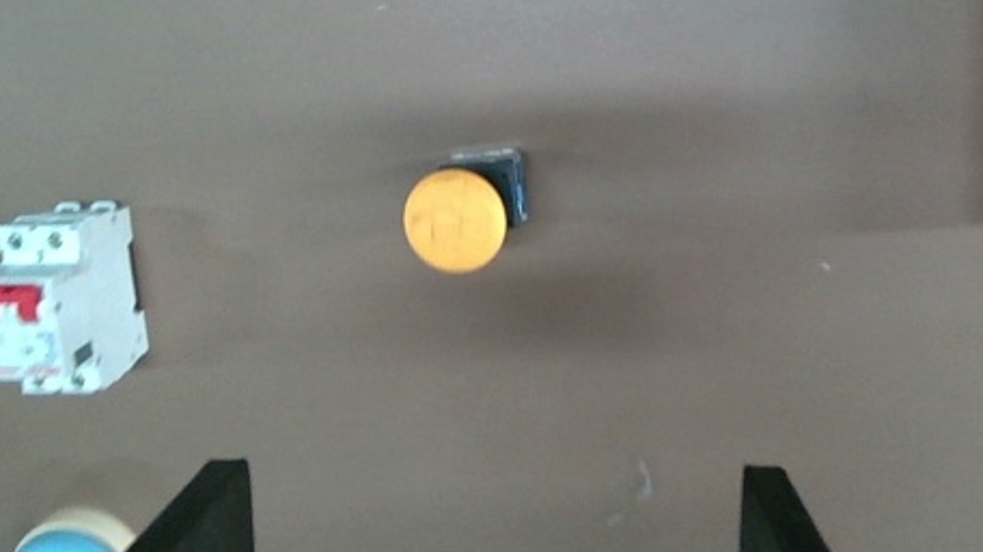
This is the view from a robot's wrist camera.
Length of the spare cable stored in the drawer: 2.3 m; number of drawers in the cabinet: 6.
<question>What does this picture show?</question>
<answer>A brown surface seen from above holds a round yellow-orange piece on a dark base, a white circuit breaker with a red switch, and a partly visible round item with a blue centre, with two dark gripper fingers at the bottom edge.</answer>
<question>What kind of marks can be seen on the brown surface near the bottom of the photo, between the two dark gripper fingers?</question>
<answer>Small whitish scuffs</answer>
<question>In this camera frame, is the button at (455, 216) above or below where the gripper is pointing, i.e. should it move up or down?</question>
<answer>Up</answer>
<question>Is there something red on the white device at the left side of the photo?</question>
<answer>Yes, the white device has a red switch on its front.</answer>
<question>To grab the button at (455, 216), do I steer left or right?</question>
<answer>Left</answer>
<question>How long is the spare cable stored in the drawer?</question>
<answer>The spare cable stored in the drawer is 2.3 m long.</answer>
